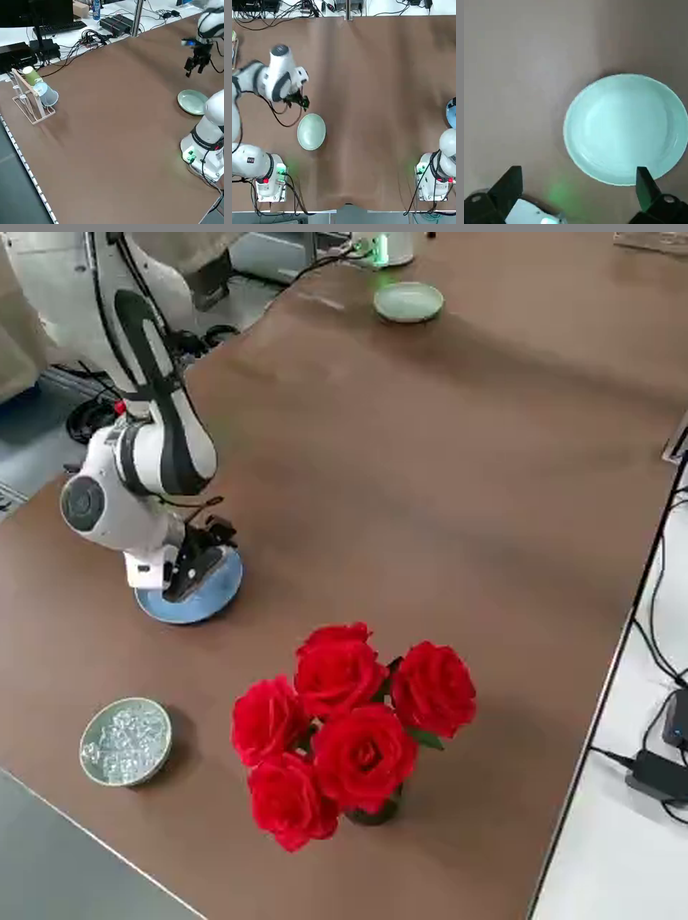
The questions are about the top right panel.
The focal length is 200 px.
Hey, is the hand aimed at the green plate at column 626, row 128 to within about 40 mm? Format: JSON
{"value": false}
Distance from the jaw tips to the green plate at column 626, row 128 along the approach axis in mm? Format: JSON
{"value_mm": 166}
